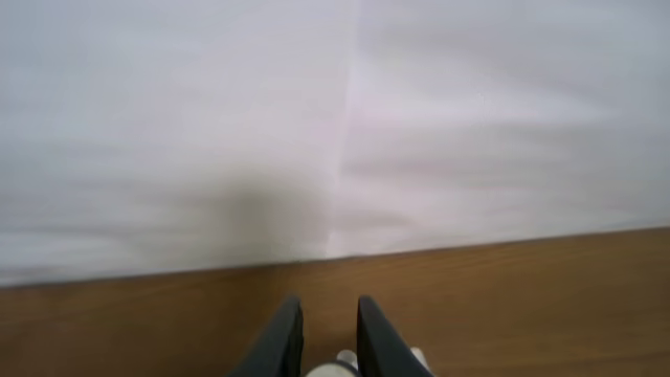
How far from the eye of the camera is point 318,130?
323 mm

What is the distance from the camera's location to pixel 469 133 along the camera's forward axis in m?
0.353

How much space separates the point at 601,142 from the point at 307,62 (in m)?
0.360

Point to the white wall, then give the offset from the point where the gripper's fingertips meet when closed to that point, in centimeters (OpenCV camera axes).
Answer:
(472, 115), offset (14.4, -10.9, 23.9)

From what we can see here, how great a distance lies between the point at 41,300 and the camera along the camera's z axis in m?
0.404

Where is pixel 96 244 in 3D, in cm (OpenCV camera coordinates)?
(-27.0, 6.5, 39.5)

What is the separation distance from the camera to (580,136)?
37.9cm

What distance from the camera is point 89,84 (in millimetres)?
258

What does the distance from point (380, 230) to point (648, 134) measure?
13.12 inches

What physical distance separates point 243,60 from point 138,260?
304mm

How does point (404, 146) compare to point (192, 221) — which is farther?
point (192, 221)

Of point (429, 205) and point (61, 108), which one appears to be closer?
point (61, 108)

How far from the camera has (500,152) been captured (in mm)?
379

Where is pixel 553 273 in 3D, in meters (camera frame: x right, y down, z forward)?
(0.319, 0.119, 0.475)

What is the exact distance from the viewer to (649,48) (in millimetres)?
307

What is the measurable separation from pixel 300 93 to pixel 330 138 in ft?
0.189

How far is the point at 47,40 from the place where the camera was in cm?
23.2

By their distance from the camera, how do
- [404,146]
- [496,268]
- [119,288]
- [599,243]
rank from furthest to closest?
[599,243]
[496,268]
[119,288]
[404,146]
